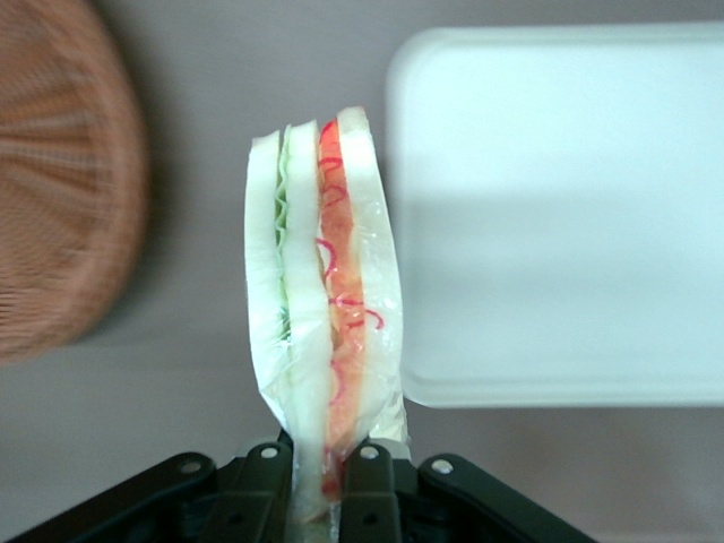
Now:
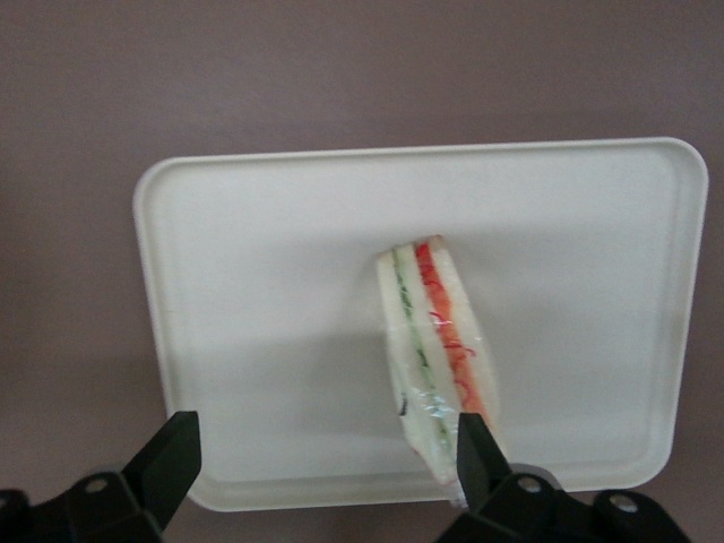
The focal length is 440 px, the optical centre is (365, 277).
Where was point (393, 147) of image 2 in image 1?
[676, 29]
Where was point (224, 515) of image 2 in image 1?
[420, 415]
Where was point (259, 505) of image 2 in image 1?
[459, 406]
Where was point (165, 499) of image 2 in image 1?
on the gripper
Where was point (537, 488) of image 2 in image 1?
on the gripper
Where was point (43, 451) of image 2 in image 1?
hidden
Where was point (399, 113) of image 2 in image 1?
out of view
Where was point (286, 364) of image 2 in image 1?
[512, 266]
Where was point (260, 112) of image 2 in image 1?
out of view
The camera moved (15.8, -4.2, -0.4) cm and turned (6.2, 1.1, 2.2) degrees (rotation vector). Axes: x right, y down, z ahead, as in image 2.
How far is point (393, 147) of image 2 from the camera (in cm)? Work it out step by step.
Match in image 1: (676, 29)
Lens distortion: small
Corrected for the turn = (676, 29) rotated by (-6.2, -1.1, -2.2) degrees = (639, 80)
Parallax in x = 639 - 393 = 246 px
Pixels from centre = 639 - 365 = 274 px
Depth = (focal length · move right - pixels from centre · move ahead) / parallax = (440 · 15.8 - 274 · (-0.4)) / 246 = (6952 - (-109.6)) / 246 = 7061.6 / 246 = 28.7 cm
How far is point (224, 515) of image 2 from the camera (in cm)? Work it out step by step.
Match in image 1: (420, 415)
Lens distortion: small
Corrected for the turn = (420, 415) rotated by (-6.2, -1.1, -2.2) degrees = (420, 467)
Parallax in x = 420 - 224 = 196 px
Pixels from centre = 420 - 365 = 55 px
Depth = (focal length · move right - pixels from centre · move ahead) / parallax = (440 · 15.8 - 55 · (-0.4)) / 196 = (6952 - (-22)) / 196 = 6974 / 196 = 35.6 cm
